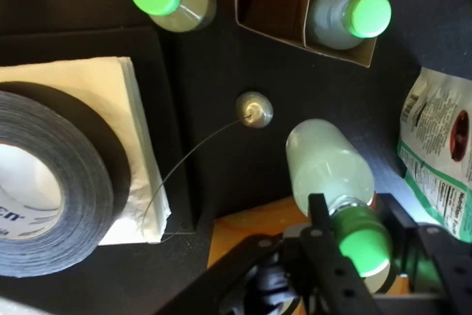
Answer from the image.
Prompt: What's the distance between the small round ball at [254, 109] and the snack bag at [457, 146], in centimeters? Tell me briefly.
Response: approx 20.0 cm

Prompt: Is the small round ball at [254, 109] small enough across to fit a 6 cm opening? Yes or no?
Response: yes

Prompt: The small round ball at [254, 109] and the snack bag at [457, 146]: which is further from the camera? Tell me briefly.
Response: That would be the small round ball.

